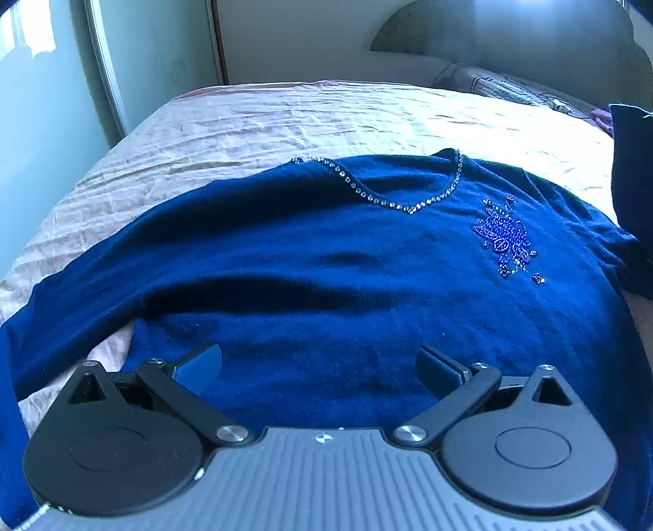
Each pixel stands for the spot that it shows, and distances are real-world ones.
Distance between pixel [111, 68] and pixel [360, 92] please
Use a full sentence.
The estimated distance from pixel [360, 92] to pixel [111, 68] is 723 millimetres.

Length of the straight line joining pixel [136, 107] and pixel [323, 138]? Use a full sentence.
Pixel [323, 138] lies at a distance from pixel [136, 107] of about 803 millimetres.

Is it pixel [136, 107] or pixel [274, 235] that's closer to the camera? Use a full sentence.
Comparing pixel [136, 107] with pixel [274, 235], the nearer to the camera is pixel [274, 235].

